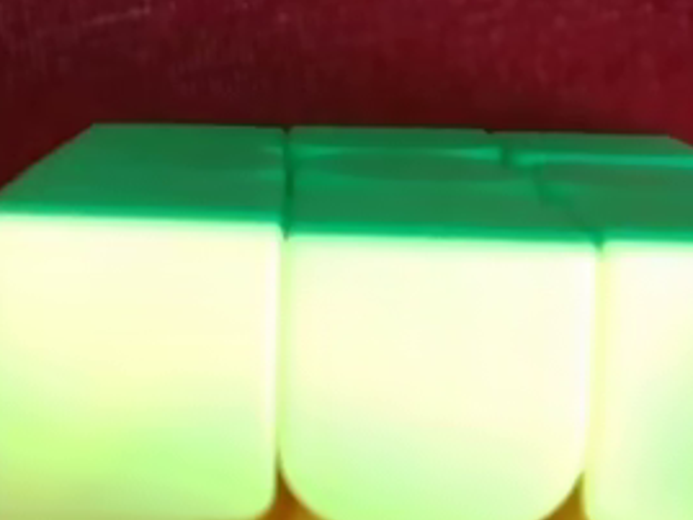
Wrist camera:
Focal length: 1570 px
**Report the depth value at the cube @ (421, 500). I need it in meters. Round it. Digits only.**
0.10

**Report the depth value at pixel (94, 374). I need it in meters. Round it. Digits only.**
0.10

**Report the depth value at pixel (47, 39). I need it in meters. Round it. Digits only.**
0.14

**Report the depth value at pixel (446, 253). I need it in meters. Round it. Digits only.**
0.10

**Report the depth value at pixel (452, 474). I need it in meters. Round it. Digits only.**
0.10

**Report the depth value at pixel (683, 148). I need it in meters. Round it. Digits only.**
0.14

